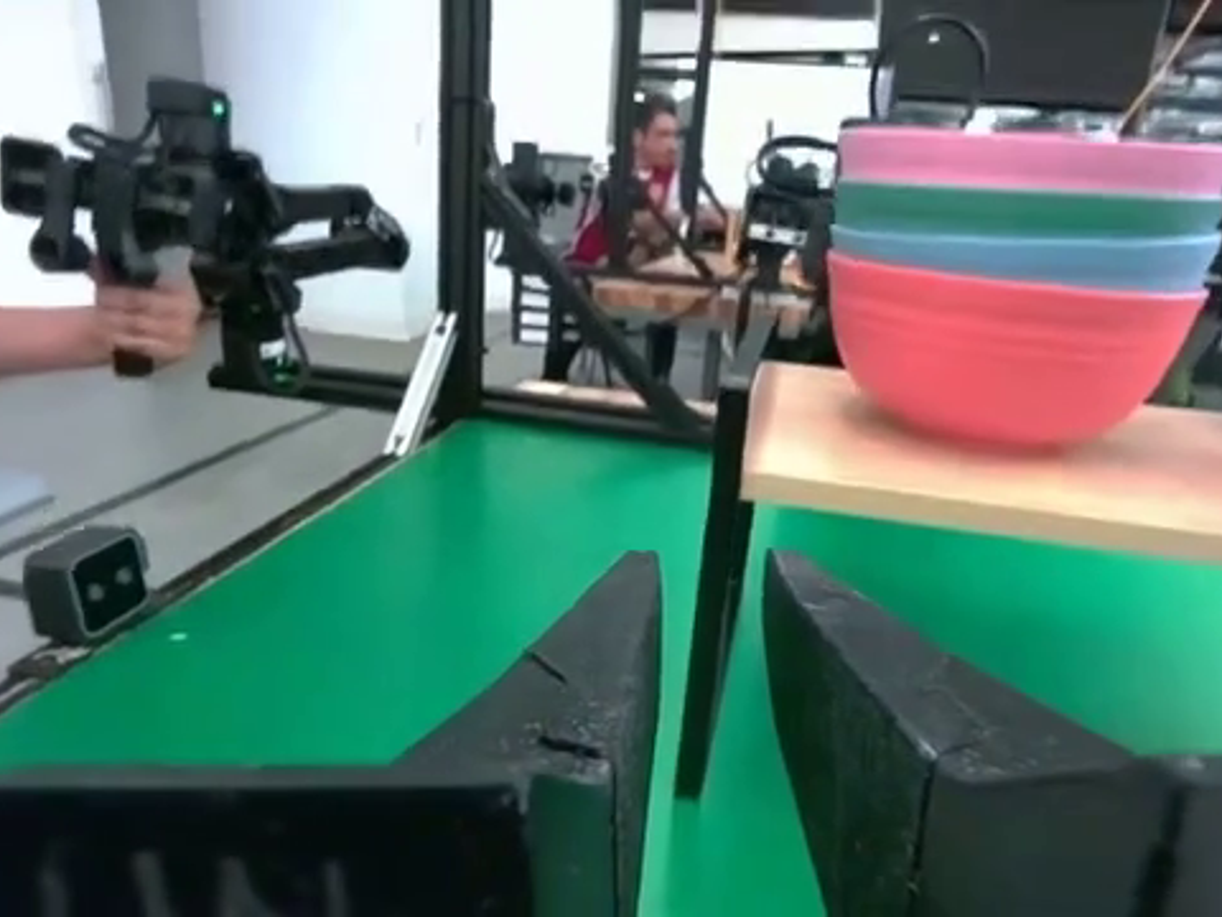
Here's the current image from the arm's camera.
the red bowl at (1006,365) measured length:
12.0 cm
